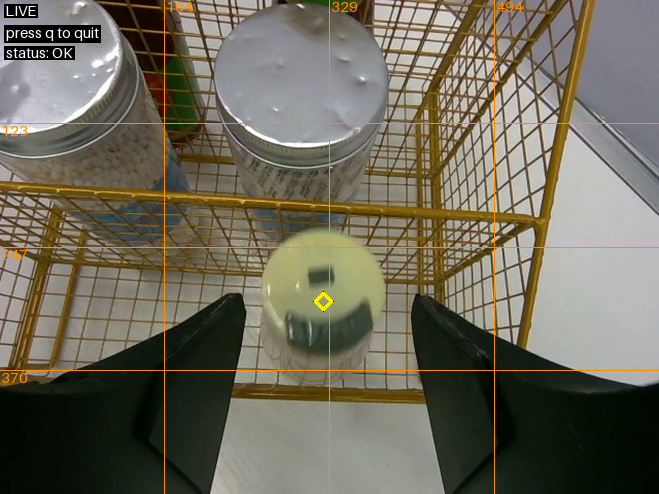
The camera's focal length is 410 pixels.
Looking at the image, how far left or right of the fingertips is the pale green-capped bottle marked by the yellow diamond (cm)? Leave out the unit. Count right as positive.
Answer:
-0.1
